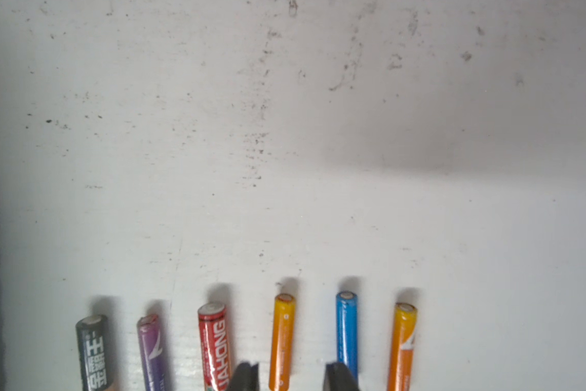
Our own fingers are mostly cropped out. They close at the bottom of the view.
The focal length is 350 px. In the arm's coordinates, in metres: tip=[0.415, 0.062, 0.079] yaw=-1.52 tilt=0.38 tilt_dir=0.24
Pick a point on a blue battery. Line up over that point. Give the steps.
Blue battery: pixel (345, 299)
Going straight down, the gripper lands at: (294, 284)
Gap right in the image: about 0.023 m
Gap up in the image: about -0.004 m
Image right, in the arm's axes = (cos(yaw), sin(yaw)) = (cos(-1.52), sin(-1.52)) = (0.051, -0.999)
Image up, in the arm's axes = (-sin(yaw), cos(yaw)) = (0.999, 0.051)
Move = gap right * image right + gap up * image up = 0.023 * (0.051, -0.999) + (-0.004) * (0.999, 0.051) = (-0.003, -0.023) m
New position = tip + move = (0.415, 0.062) + (-0.003, -0.023) = (0.412, 0.039) m
Length of the move = sqrt((-0.003)^2 + (-0.023)^2) = 0.023 m
Lined up before the move (within 0.02 m)? 0.023 >= 0.02, so no
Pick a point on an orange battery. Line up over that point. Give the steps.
Orange battery: pixel (406, 314)
Going straight down, the gripper lands at: (294, 284)
Gap right in the image: about 0.051 m
Gap up in the image: about -0.009 m
Image right, in the arm's axes = (cos(yaw), sin(yaw)) = (cos(-1.52), sin(-1.52)) = (0.051, -0.999)
Image up, in the arm's axes = (-sin(yaw), cos(yaw)) = (0.999, 0.051)
Move = gap right * image right + gap up * image up = 0.051 * (0.051, -0.999) + (-0.009) * (0.999, 0.051) = (-0.006, -0.051) m
New position = tip + move = (0.415, 0.062) + (-0.006, -0.051) = (0.409, 0.011) m
Length of the move = sqrt((-0.006)^2 + (-0.051)^2) = 0.051 m
Lined up before the move (within 0.02 m)? 0.051 >= 0.02, so no
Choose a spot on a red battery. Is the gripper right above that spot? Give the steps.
Red battery: pixel (215, 346)
Going straight down, the gripper lands at: (294, 284)
Gap right in the image: about -0.036 m
Gap up in the image: about -0.025 m
Image right, in the arm's axes = (cos(yaw), sin(yaw)) = (cos(-1.52), sin(-1.52)) = (0.051, -0.999)
Image up, in the arm's axes = (-sin(yaw), cos(yaw)) = (0.999, 0.051)
Move = gap right * image right + gap up * image up = -0.036 * (0.051, -0.999) + (-0.025) * (0.999, 0.051) = (-0.027, 0.035) m
New position = tip + move = (0.415, 0.062) + (-0.027, 0.035) = (0.388, 0.097) m
Length of the move = sqrt((-0.027)^2 + 0.035^2) = 0.044 m
Lined up (within 0.02 m)? 0.044 >= 0.02, so no
